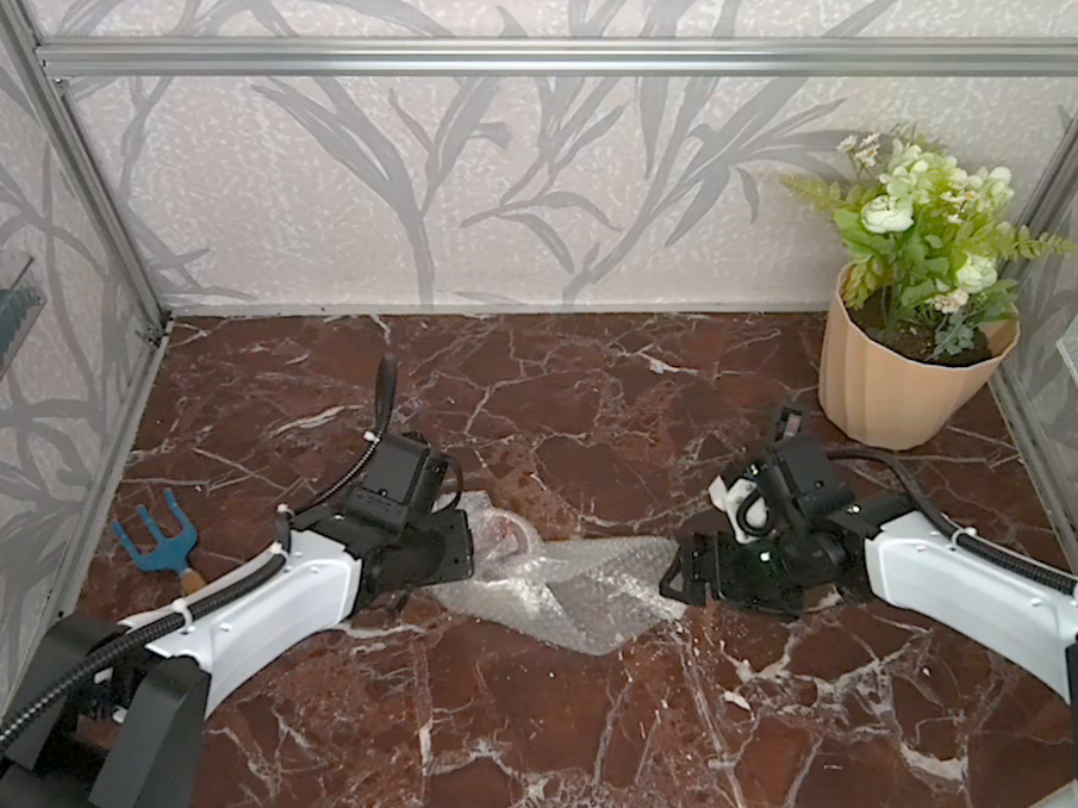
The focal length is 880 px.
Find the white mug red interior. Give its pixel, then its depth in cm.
(503, 540), 91.8 cm
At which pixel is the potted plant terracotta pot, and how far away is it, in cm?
(921, 309), 103.5 cm
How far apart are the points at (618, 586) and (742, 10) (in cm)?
63.9
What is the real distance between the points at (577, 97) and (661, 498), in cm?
48.3
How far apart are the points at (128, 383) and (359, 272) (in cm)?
35.3
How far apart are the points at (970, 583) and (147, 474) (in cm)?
90.8
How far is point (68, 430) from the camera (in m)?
1.07
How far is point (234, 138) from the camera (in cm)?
105.9
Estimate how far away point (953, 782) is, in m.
0.84
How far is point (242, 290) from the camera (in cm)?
124.2
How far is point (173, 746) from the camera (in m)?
0.45
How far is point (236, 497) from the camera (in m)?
1.04
